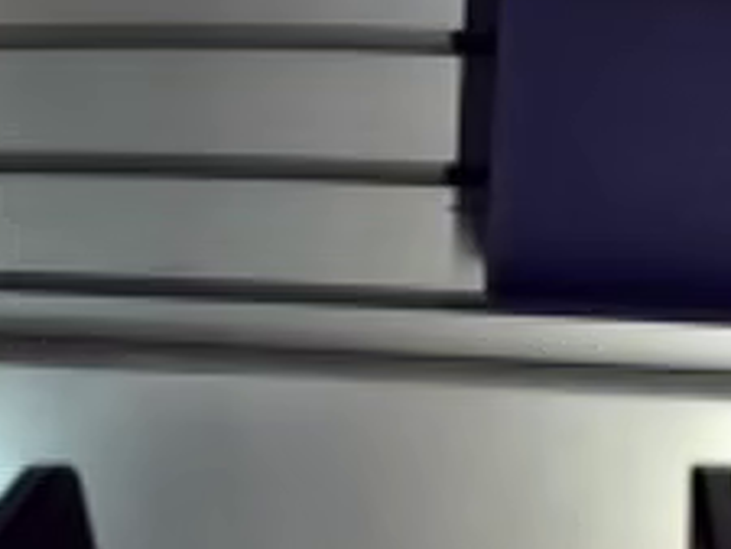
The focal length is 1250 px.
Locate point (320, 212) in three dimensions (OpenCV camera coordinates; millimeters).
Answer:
(-17, -23, 473)

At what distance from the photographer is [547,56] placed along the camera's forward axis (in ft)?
1.424

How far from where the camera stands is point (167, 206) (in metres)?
0.480

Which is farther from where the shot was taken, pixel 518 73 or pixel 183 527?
pixel 183 527

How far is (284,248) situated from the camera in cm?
47.9

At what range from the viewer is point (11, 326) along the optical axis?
1.665 feet

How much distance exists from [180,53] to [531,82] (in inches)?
5.14

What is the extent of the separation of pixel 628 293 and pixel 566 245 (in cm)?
2.9

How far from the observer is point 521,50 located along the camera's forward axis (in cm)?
42.9

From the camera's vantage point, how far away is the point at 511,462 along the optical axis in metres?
0.491

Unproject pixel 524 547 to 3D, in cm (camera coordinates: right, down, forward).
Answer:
(6.5, 11.3, 50.5)

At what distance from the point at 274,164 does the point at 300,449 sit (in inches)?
4.53

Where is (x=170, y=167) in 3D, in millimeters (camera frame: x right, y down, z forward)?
(-76, -41, 479)

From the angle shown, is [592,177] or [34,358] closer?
[592,177]

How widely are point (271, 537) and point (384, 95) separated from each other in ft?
0.630

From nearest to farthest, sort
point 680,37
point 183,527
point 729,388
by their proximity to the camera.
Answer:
point 680,37, point 729,388, point 183,527

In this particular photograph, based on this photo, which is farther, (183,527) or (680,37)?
(183,527)

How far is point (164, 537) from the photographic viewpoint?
1.717ft

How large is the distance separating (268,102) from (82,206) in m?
0.087

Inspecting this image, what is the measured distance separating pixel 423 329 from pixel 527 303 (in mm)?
55

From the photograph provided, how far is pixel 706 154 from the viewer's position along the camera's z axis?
17.28 inches

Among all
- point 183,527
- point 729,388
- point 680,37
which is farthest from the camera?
point 183,527

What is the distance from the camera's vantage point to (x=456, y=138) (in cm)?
45.6
